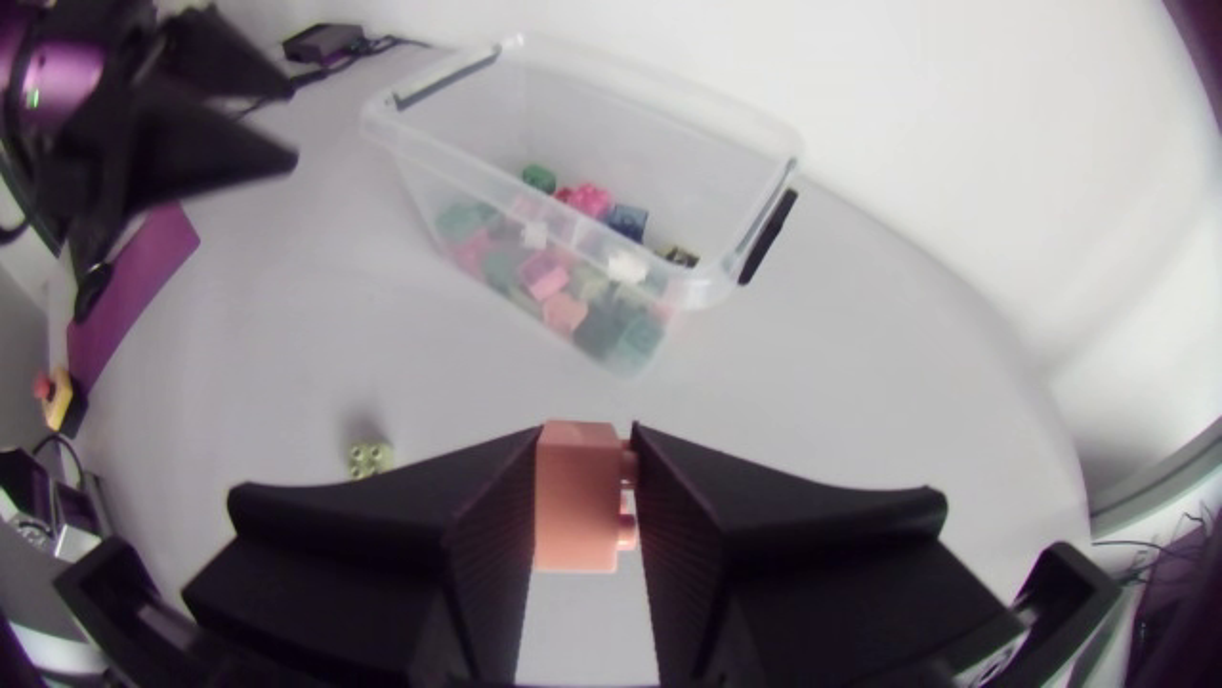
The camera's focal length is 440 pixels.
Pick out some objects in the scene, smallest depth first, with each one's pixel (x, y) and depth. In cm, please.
- pink toy block: [583, 520], 9.4 cm
- teal toy block: [629, 302], 24.6 cm
- teal toy block: [642, 335], 28.2 cm
- pink toy block: [541, 276], 29.6 cm
- teal toy block: [600, 331], 31.1 cm
- teal toy block: [459, 224], 31.7 cm
- pink toy block: [562, 312], 32.4 cm
- teal toy block: [499, 266], 33.4 cm
- pink toy block: [468, 255], 35.5 cm
- pink toy block: [594, 201], 39.6 cm
- clear plastic box: [608, 199], 40.8 cm
- teal toy block: [537, 176], 43.3 cm

